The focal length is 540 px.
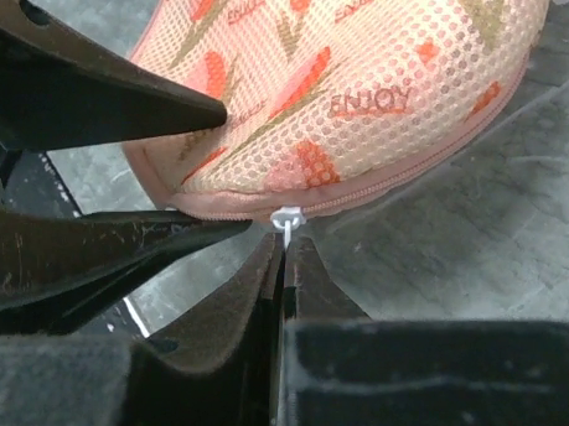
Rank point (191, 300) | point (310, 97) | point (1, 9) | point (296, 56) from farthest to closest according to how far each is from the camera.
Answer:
1. point (191, 300)
2. point (296, 56)
3. point (310, 97)
4. point (1, 9)

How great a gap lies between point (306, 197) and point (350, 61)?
0.135ft

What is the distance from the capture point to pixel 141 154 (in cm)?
20.9

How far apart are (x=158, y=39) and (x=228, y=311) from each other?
186 millimetres

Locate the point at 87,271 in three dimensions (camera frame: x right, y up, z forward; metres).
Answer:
(-0.048, -0.014, 0.135)

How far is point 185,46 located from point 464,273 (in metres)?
0.15

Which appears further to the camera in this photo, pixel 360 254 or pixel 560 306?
pixel 360 254

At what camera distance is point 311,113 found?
14.8 centimetres

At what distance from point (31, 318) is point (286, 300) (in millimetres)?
85

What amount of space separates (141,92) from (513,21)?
0.363 ft

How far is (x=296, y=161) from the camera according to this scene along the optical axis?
0.15 m

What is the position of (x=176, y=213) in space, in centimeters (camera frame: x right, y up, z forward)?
(-3.4, 0.0, 17.3)

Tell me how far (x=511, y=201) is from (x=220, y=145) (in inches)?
3.98

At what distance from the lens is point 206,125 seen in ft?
0.65

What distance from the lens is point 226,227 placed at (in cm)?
18.4

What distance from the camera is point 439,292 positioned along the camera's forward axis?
18.8 cm

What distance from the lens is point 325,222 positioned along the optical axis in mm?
222

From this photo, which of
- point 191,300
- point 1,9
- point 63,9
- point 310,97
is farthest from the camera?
point 63,9

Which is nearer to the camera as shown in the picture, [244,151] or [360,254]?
[244,151]

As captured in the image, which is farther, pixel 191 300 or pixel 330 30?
pixel 191 300

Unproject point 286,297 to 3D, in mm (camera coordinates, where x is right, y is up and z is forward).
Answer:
(1, -15, 100)

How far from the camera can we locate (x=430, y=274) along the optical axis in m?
0.19

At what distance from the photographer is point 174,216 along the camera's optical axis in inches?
6.67
